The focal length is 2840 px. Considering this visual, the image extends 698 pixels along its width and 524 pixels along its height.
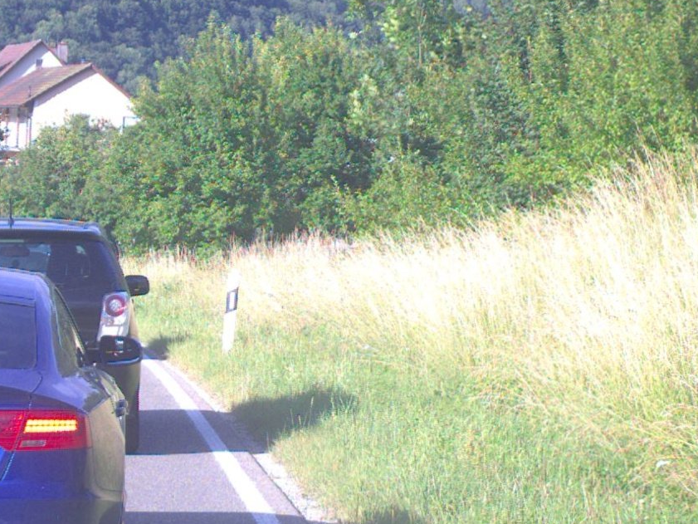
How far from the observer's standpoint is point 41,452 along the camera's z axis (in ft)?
32.5

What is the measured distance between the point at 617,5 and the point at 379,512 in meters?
25.3

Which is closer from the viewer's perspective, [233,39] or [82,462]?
[82,462]

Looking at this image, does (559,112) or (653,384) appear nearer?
(653,384)

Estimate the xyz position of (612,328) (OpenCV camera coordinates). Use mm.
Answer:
(1638, 408, 17752)

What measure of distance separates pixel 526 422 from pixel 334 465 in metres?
1.82

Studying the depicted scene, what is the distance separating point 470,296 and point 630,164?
8029 mm

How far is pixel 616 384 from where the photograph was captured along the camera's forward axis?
1742cm

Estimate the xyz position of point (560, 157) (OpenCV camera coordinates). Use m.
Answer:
(2.84, -1.39, 38.50)

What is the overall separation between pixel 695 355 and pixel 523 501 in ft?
12.0

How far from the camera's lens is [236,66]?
7266 cm

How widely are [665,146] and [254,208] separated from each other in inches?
1562

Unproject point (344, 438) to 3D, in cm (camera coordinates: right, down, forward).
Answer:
(-3, 122, 1969)

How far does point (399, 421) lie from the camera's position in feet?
66.2

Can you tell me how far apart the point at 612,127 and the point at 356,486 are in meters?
17.1

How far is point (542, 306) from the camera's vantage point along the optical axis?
23935 millimetres

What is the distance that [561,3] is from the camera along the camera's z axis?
130 feet

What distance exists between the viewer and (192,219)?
71.9 meters

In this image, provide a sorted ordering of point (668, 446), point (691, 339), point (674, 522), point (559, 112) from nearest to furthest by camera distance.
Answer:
point (674, 522), point (668, 446), point (691, 339), point (559, 112)

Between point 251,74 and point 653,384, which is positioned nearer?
point 653,384

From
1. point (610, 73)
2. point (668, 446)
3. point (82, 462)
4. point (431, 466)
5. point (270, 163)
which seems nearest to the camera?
point (82, 462)

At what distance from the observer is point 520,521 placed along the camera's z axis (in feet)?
41.8

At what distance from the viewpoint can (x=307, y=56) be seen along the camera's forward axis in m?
73.9
